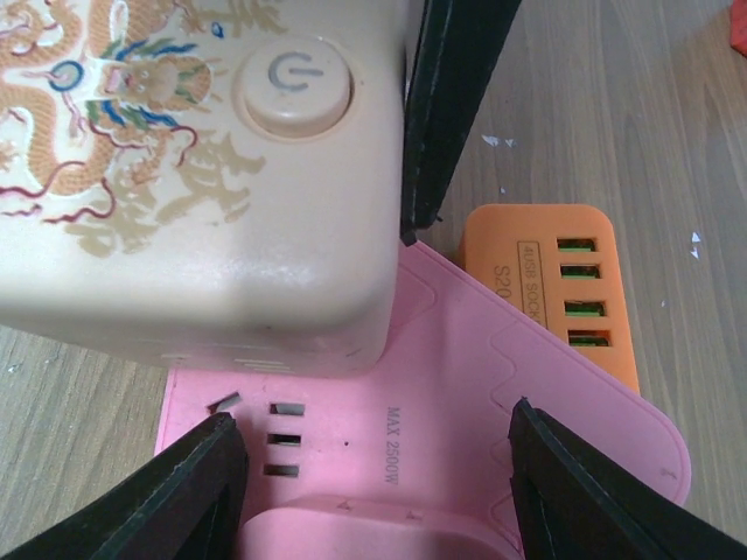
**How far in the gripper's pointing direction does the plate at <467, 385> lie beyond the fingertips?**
Approx. 8 millimetres

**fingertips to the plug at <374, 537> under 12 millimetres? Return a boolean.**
False

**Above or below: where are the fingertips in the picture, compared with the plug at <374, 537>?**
Above

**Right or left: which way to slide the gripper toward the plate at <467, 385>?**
Right

